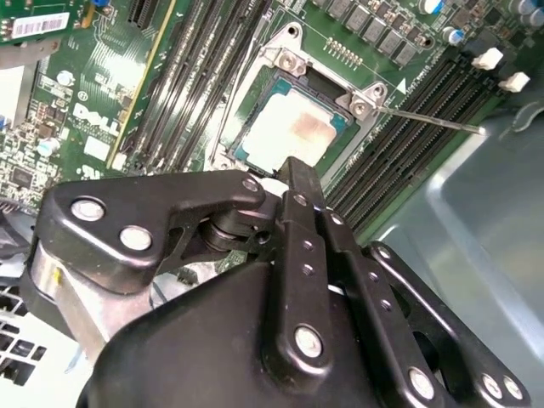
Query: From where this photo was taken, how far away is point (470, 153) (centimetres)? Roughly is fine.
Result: 20 centimetres
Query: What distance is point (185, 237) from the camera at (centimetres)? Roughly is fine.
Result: 10 centimetres
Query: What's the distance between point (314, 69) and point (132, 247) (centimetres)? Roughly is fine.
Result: 14 centimetres
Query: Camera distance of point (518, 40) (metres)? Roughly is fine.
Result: 0.17 metres
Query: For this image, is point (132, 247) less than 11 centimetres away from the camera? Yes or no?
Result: yes
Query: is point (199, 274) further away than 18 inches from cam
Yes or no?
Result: no
